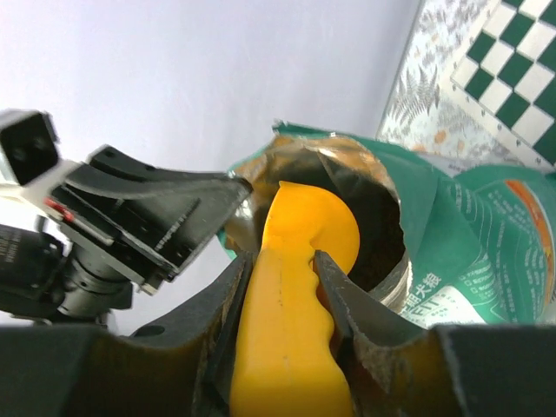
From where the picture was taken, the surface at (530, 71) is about 44.3 centimetres away.
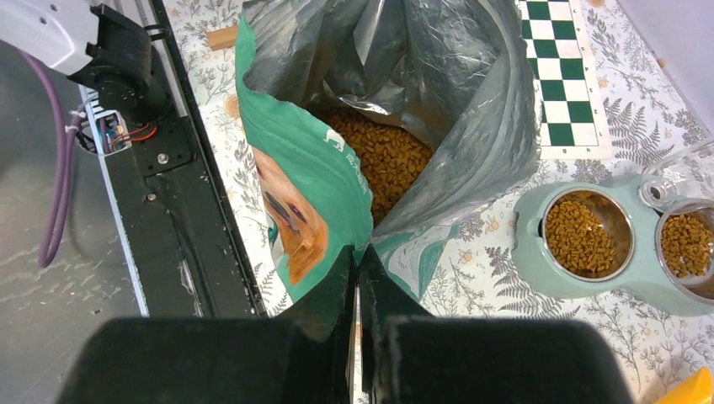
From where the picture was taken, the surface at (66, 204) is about 47.7 centimetres away.
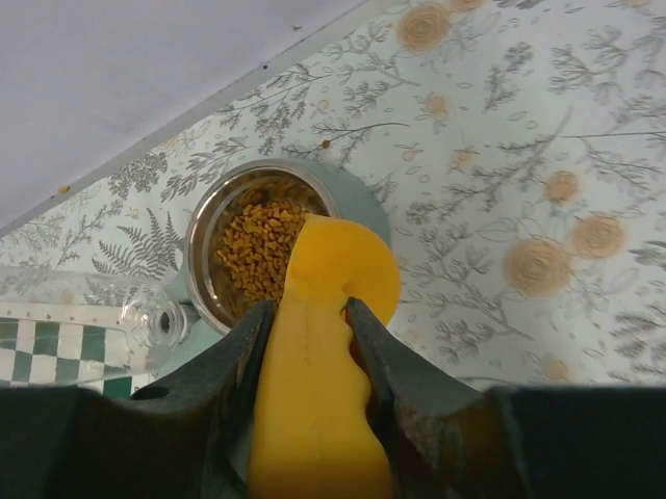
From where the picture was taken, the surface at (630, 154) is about 29.0 centimetres away.
